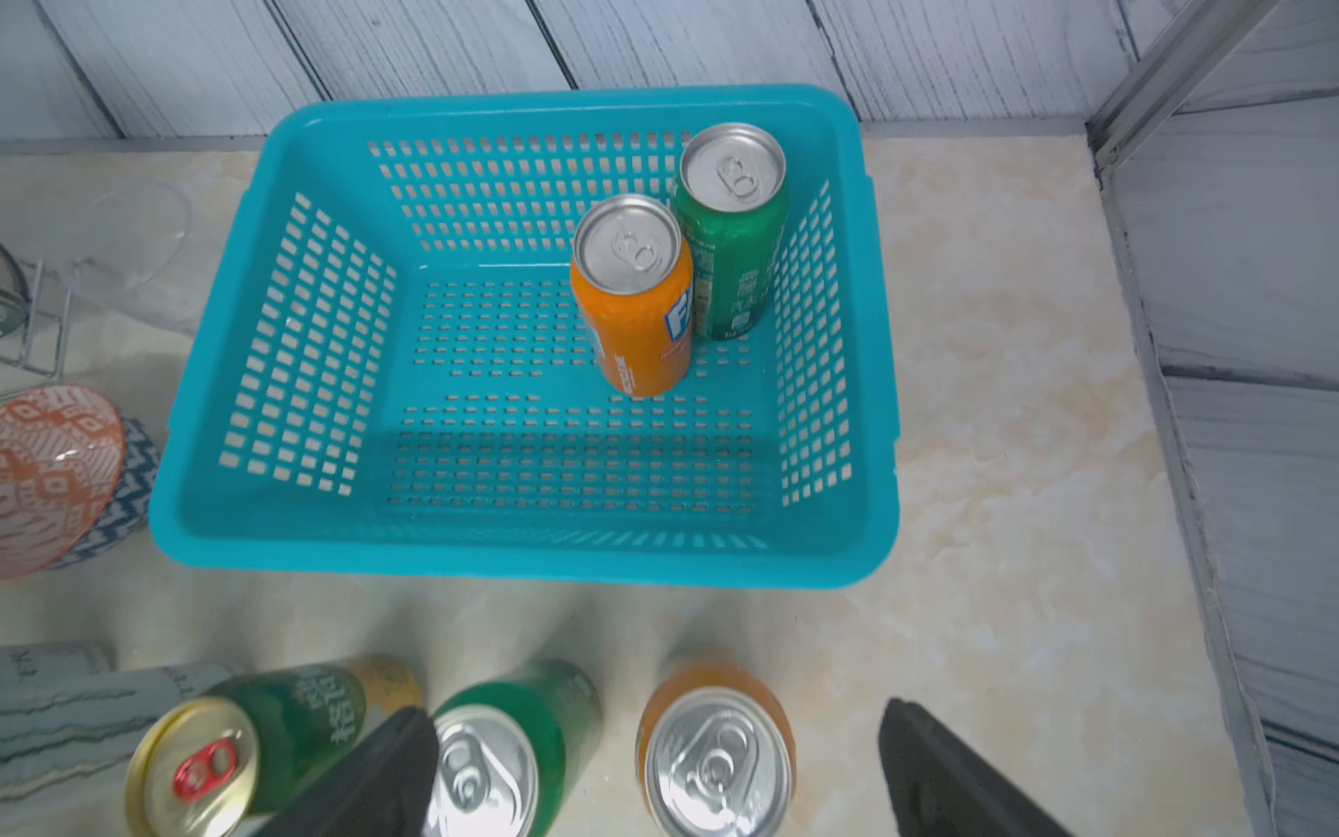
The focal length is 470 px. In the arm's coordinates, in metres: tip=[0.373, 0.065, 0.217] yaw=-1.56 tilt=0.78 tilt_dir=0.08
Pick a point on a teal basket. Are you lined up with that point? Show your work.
Teal basket: at (402, 423)
Where the gripper would land if lowered vertically: (682, 644)
Offset right in the image ~ -0.202 m
Offset up in the image ~ 0.136 m
Image right, in the arm's axes = (cos(yaw), sin(yaw)) = (cos(-1.56), sin(-1.56)) = (0.011, -1.000)
Image up, in the arm's axes = (-sin(yaw), cos(yaw)) = (1.000, 0.011)
Move = offset right * image right + offset up * image up = -0.202 * (0.011, -1.000) + 0.136 * (1.000, 0.011) = (0.134, 0.203) m
Goal = tip + move = (0.373, 0.065) + (0.134, 0.203) = (0.507, 0.268) m
Distance to move = sqrt(0.134**2 + 0.203**2) = 0.243 m
Lined up (within 0.02 m)? 0.243 >= 0.02, so no
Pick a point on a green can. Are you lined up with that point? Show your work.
Green can: at (732, 193)
Where the gripper would land if lowered vertically: (682, 644)
Offset right in the image ~ 0.028 m
Offset up in the image ~ 0.206 m
Image right, in the arm's axes = (cos(yaw), sin(yaw)) = (cos(-1.56), sin(-1.56)) = (0.011, -1.000)
Image up, in the arm's axes = (-sin(yaw), cos(yaw)) = (1.000, 0.011)
Move = offset right * image right + offset up * image up = 0.028 * (0.011, -1.000) + 0.206 * (1.000, 0.011) = (0.206, -0.026) m
Goal = tip + move = (0.373, 0.065) + (0.206, -0.026) = (0.579, 0.039) m
Distance to move = sqrt(0.206**2 + (-0.026)**2) = 0.208 m
Lined up (within 0.02 m)? 0.208 >= 0.02, so no
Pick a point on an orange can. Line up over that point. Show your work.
Orange can: at (630, 254)
Where the gripper would land if lowered vertically: (682, 644)
Offset right in the image ~ -0.023 m
Offset up in the image ~ 0.173 m
Image right, in the arm's axes = (cos(yaw), sin(yaw)) = (cos(-1.56), sin(-1.56)) = (0.011, -1.000)
Image up, in the arm's axes = (-sin(yaw), cos(yaw)) = (1.000, 0.011)
Move = offset right * image right + offset up * image up = -0.023 * (0.011, -1.000) + 0.173 * (1.000, 0.011) = (0.173, 0.025) m
Goal = tip + move = (0.373, 0.065) + (0.173, 0.025) = (0.546, 0.090) m
Distance to move = sqrt(0.173**2 + 0.025**2) = 0.175 m
Already lined up (within 0.02 m)? 0.175 >= 0.02, so no
